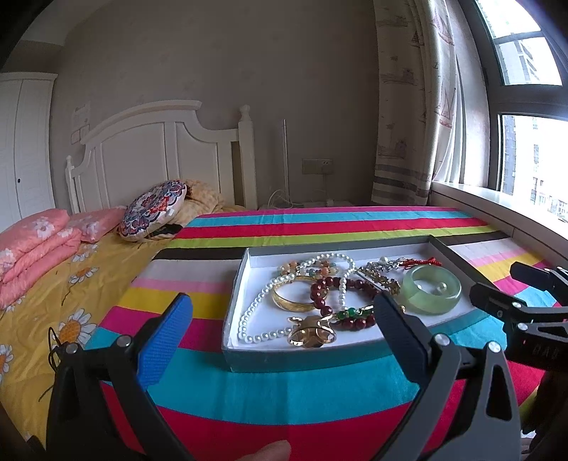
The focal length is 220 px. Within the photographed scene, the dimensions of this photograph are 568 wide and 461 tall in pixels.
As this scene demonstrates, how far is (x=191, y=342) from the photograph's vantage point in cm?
18.1

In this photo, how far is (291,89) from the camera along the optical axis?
3.348ft

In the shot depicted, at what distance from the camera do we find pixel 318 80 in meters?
0.998

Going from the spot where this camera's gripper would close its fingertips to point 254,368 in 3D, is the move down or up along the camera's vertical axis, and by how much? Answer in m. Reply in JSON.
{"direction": "down", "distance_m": 0.072}

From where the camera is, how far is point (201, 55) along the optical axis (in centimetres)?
91.5

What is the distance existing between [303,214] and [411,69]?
926mm

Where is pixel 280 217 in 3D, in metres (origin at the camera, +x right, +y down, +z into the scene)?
(-0.007, -0.041, 0.527)

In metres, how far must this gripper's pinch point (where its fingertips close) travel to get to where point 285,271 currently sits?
0.145

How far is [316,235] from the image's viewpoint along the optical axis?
41.2cm

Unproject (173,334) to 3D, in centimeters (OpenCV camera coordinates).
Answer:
(-5.0, 4.6, 8.4)

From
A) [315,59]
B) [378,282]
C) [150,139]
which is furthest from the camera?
[150,139]

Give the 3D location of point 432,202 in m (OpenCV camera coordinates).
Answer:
(0.592, -0.125, 0.717)

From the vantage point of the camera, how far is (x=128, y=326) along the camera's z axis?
0.190 metres

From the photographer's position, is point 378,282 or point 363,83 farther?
point 363,83

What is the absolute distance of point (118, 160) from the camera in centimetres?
107.6

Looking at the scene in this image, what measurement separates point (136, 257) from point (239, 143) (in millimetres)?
763

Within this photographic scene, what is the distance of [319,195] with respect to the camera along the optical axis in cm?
123.7

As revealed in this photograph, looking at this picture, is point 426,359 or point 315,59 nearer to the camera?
point 426,359

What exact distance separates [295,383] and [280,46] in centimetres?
141.8

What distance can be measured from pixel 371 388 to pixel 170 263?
0.333m

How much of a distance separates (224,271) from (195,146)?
1.036 metres

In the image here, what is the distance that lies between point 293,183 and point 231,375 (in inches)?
44.70

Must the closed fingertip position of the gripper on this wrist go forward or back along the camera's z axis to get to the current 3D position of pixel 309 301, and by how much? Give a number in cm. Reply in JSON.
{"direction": "forward", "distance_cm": 10.2}

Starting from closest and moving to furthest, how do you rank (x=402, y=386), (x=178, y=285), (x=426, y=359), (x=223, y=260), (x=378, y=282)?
(x=426, y=359)
(x=402, y=386)
(x=378, y=282)
(x=178, y=285)
(x=223, y=260)

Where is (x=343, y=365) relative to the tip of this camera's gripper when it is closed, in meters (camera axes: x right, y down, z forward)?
(0.050, 0.075, 0.023)

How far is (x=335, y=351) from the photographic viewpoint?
0.471 feet

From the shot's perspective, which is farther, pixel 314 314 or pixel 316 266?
pixel 316 266
